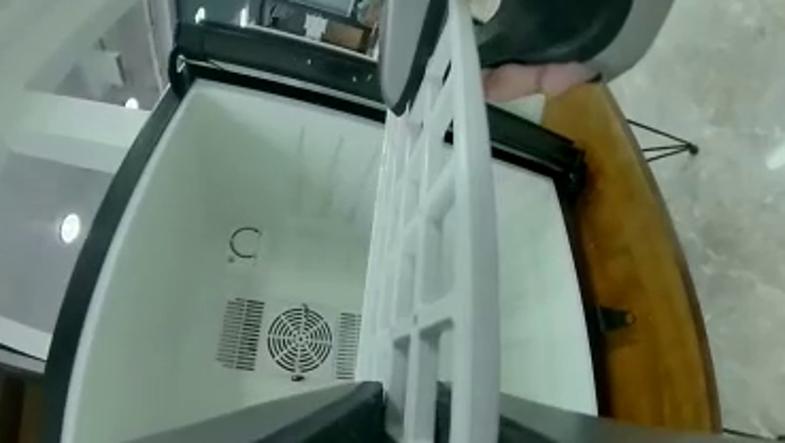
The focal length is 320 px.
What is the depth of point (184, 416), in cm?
31.2
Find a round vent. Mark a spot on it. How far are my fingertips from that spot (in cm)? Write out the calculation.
Where the fingertips would meet: pixel (422, 381), depth ≈ 11.0 cm
Round vent: pixel (296, 339), depth ≈ 39.9 cm
Ahead = object depth − fingertip depth = 39.9 − 11.0 = 28.9 cm
Right of the fingertips ≈ -14.3 cm
Down from the fingertips ≈ 8.5 cm
Straight-line distance = √(ahead² + right² + down²) = √(28.9² + (-14.3)² + 8.5²) = 33.3 cm
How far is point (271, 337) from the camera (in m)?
0.389
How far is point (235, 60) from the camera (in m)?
0.258
